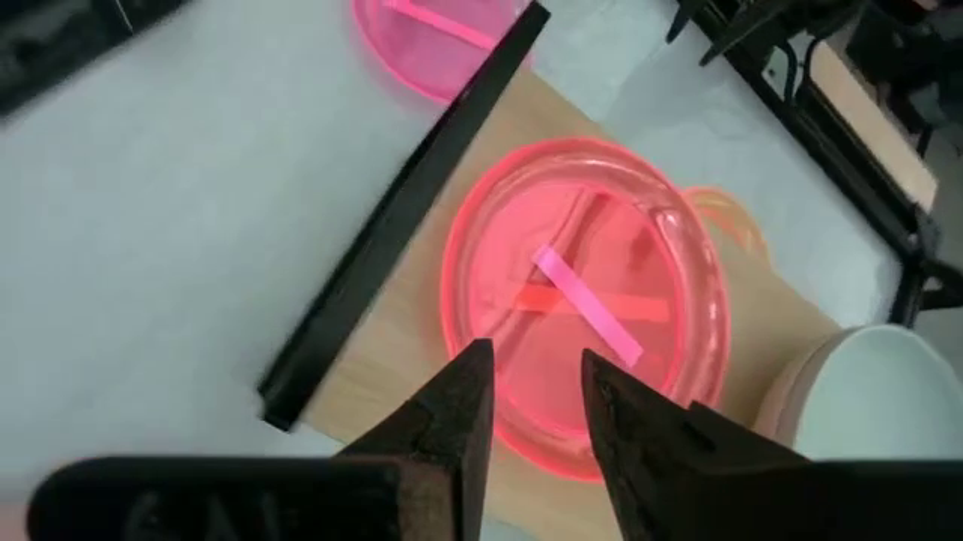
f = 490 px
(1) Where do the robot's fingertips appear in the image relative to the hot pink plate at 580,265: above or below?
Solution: below
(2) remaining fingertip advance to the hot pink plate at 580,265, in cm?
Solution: 12.8
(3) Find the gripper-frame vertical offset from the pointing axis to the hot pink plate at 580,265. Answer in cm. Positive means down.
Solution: 2.4
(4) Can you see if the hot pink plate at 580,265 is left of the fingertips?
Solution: no
